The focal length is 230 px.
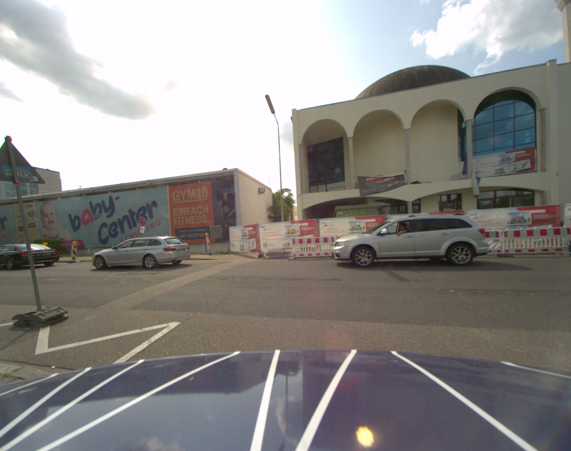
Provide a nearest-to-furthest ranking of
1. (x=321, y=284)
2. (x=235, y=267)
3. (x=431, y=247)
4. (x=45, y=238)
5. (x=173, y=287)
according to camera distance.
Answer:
(x=321, y=284), (x=173, y=287), (x=431, y=247), (x=235, y=267), (x=45, y=238)

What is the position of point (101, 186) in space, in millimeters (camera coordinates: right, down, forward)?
(-20044, -4216, 24178)

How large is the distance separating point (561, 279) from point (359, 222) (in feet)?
23.4

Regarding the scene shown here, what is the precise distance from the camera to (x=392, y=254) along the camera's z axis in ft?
24.5

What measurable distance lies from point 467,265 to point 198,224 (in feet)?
68.2

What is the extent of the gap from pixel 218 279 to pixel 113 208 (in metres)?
24.0

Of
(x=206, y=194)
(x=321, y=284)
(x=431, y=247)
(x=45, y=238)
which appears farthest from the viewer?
(x=45, y=238)

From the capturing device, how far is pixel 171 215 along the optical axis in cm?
2275

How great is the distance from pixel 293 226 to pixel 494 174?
55.9 ft

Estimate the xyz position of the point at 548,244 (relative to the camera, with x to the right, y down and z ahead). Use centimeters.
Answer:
(1161, 87, 1043)

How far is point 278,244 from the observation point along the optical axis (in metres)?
13.1

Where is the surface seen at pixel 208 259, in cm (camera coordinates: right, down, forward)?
(-490, 219, 1398)

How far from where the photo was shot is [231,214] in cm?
2142

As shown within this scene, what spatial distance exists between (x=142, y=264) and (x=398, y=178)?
18545mm

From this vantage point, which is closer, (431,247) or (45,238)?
(431,247)

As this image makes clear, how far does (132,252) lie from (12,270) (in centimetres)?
861

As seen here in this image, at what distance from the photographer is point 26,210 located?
27.1m

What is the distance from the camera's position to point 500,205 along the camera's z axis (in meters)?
18.1

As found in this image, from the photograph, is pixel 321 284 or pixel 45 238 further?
pixel 45 238

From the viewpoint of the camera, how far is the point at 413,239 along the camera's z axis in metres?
7.39

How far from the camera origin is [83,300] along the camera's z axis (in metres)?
5.79

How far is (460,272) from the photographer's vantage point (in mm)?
7143
